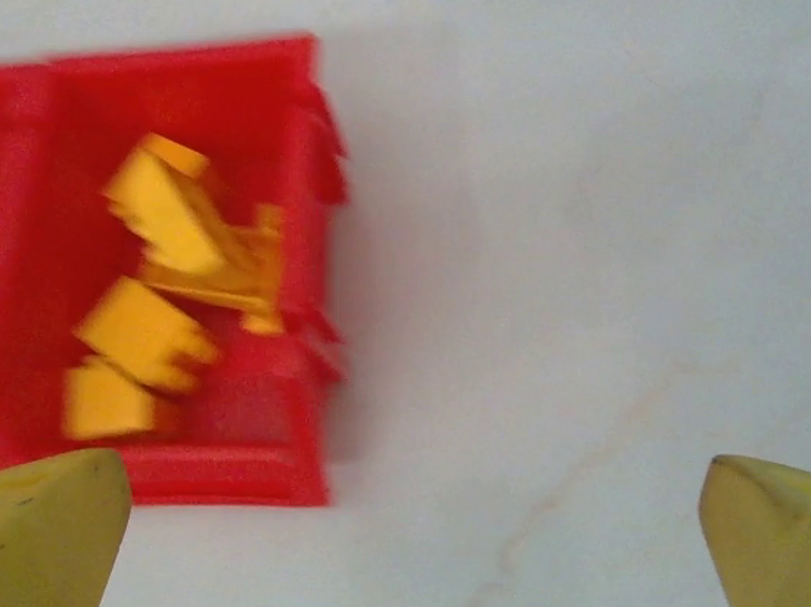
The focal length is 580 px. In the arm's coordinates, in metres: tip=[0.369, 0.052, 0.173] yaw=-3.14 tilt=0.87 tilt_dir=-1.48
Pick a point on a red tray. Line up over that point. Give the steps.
Red tray: at (50, 127)
Where the gripper would land: (450, 506)
Gap right in the image ≈ -0.156 m
Gap up in the image ≈ 0.138 m
Image right, in the arm's axes = (cos(yaw), sin(yaw)) = (cos(-3.14), sin(-3.14)) = (-1.000, -0.002)
Image up, in the arm's axes = (-sin(yaw), cos(yaw)) = (0.002, -1.000)
Move = gap right × image right + gap up × image up = -0.156 × (-1.000, -0.002) + 0.138 × (0.002, -1.000) = (0.156, -0.138) m
Target = tip + move = (0.369, 0.052) + (0.156, -0.138) = (0.525, -0.086) m
Length of the move = √(0.156² + (-0.138)²) = 0.208 m
Lined up before moving (within 0.02 m)? 0.208 ≥ 0.02, so no
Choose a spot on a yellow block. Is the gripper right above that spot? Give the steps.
Yellow block: at (133, 327)
Where the gripper would land: (450, 506)
Gap right in the image ≈ -0.127 m
Gap up in the image ≈ 0.065 m
Image right, in the arm's axes = (cos(yaw), sin(yaw)) = (cos(-3.14), sin(-3.14)) = (-1.000, -0.002)
Image up, in the arm's axes = (-sin(yaw), cos(yaw)) = (0.002, -1.000)
Move = gap right × image right + gap up × image up = -0.127 × (-1.000, -0.002) + 0.065 × (0.002, -1.000) = (0.127, -0.065) m
Target = tip + move = (0.369, 0.052) + (0.127, -0.065) = (0.496, -0.013) m
Length of the move = √(0.127² + (-0.065)²) = 0.143 m
Lined up (within 0.02 m)? 0.143 ≥ 0.02, so no
